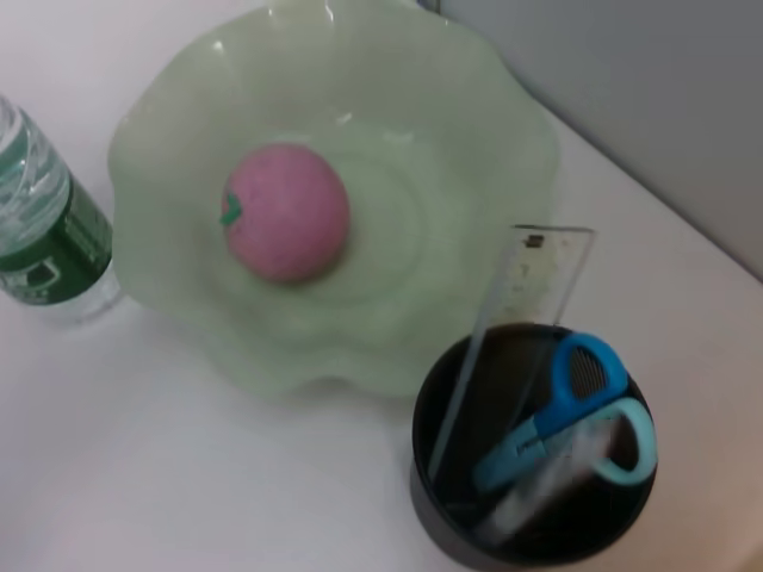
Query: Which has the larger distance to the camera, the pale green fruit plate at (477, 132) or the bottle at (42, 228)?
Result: the pale green fruit plate
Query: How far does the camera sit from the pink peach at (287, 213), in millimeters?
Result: 335 mm
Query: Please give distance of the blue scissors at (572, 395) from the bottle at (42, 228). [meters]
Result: 0.222 m
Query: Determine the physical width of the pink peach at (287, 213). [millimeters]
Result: 61 mm
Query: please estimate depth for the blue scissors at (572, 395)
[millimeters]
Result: 263 mm
